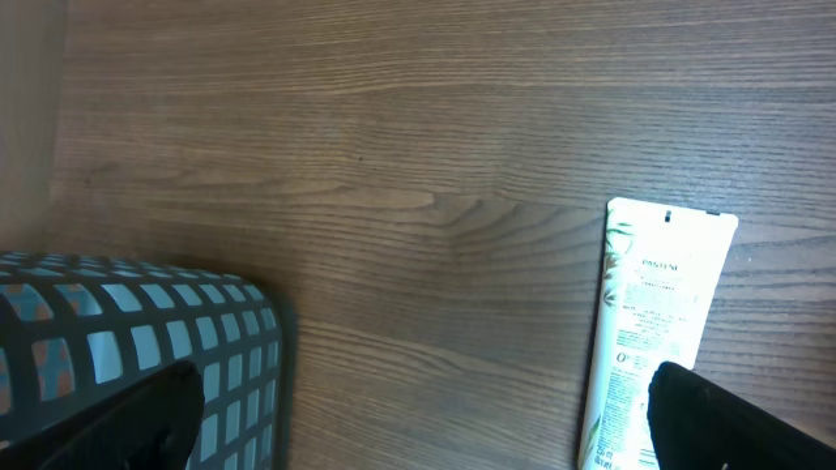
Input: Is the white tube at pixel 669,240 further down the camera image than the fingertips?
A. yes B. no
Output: B.
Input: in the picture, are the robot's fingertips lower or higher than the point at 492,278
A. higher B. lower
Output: B.
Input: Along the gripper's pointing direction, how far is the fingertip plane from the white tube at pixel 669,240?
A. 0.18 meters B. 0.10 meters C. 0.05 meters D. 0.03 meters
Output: A.
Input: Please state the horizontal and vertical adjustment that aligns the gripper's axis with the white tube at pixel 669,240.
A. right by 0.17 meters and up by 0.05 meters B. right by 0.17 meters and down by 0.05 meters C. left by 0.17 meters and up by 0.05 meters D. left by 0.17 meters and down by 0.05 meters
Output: B.
